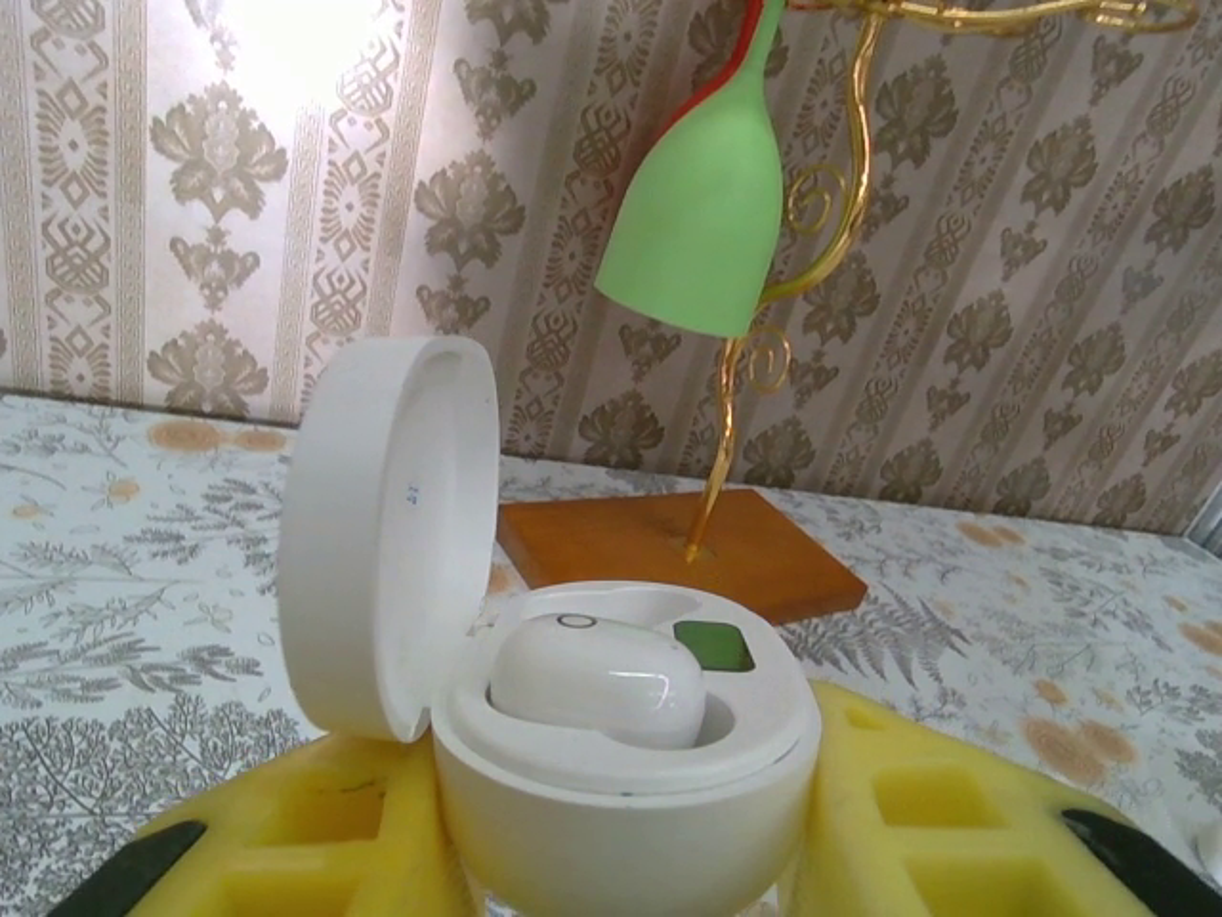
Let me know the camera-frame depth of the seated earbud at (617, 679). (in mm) Seen from the camera, the seated earbud at (617, 679) lies at a depth of 68 mm.
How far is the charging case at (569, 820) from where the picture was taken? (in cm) From the lens, the charging case at (569, 820) is about 5.9 cm away.
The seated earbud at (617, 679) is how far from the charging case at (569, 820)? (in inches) The 3D distance between the charging case at (569, 820) and the seated earbud at (617, 679) comes to 0.5 in.
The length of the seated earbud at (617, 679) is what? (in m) The object referred to as the seated earbud at (617, 679) is roughly 0.021 m long.
